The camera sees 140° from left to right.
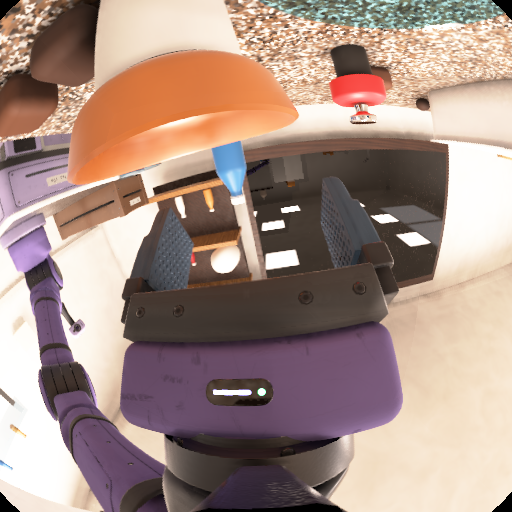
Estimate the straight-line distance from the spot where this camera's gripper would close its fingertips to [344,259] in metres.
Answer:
0.065

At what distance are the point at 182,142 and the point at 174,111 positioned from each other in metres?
0.107

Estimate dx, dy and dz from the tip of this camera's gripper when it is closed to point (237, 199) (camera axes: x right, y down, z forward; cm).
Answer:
(-4.0, -10.8, 35.6)

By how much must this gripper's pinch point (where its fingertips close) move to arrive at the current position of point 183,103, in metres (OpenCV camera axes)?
(-0.013, -0.011, -0.089)

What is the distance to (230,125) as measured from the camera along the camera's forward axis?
0.122 meters

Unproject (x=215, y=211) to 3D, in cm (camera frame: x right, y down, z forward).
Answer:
(-33.0, -36.3, 166.5)

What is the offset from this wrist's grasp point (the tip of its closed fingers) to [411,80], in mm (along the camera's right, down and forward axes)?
(316, -325, 100)

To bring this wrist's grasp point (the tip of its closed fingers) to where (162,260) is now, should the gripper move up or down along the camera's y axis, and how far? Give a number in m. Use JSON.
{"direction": "down", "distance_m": 0.029}

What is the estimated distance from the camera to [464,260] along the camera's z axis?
202.8 centimetres

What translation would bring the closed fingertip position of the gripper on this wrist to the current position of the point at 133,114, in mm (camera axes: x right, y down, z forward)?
(-26, -9, -91)

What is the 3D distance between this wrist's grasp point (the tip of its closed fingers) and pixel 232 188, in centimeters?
37.2

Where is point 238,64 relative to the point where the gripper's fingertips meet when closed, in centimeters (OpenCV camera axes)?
(-0.1, -3.2, -8.4)

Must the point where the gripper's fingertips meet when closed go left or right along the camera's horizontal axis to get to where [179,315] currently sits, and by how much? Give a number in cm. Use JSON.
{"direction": "left", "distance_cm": 2.2}

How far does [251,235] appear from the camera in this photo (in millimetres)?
2051

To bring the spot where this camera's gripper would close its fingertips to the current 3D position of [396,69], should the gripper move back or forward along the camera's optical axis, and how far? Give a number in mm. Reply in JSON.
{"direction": "forward", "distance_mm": 70}

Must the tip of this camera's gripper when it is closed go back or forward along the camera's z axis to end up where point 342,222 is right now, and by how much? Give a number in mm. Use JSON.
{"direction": "back", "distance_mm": 40}

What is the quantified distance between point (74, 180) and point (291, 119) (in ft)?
0.322

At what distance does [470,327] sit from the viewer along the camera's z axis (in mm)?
1534

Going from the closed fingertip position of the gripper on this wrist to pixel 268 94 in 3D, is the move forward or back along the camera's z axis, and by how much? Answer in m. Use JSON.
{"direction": "back", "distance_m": 0.078}

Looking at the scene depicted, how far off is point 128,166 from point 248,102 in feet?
0.348
